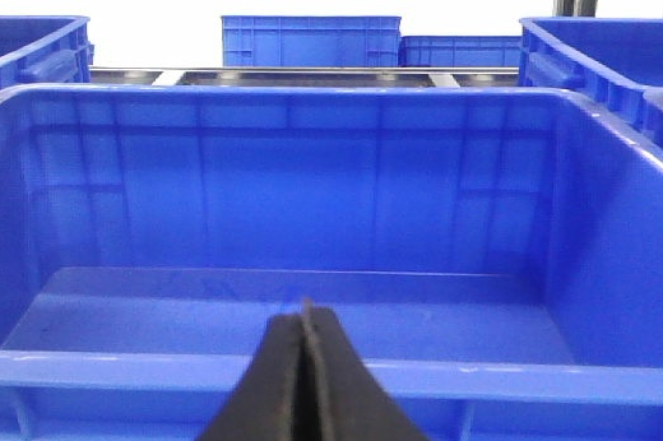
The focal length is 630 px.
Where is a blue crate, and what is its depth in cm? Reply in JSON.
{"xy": [256, 41], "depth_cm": 151.7}
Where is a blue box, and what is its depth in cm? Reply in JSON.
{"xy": [83, 297], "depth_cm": 50.0}
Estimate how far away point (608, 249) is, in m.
0.395
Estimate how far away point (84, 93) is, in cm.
48.0
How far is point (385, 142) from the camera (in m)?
0.485
